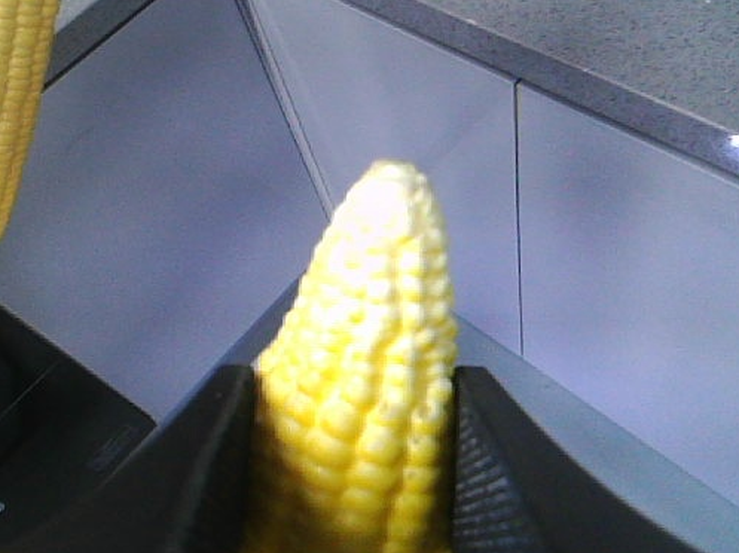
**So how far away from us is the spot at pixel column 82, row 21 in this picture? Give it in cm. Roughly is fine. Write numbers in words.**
Seventy-four centimetres

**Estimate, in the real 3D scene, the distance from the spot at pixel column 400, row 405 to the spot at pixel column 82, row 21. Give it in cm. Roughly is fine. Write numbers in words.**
Seventy-six centimetres

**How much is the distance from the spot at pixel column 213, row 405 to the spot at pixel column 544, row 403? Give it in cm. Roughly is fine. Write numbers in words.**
One hundred ten centimetres

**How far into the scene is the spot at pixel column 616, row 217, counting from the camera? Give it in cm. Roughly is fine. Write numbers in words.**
Seventy centimetres

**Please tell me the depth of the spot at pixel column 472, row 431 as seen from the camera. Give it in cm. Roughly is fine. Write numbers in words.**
Ten centimetres

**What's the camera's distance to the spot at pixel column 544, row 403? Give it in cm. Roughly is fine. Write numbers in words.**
One hundred fifteen centimetres

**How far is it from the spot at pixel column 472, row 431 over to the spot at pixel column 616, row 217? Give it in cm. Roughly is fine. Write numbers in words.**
Sixty-four centimetres

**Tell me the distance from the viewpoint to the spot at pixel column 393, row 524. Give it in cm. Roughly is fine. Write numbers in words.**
Ten centimetres

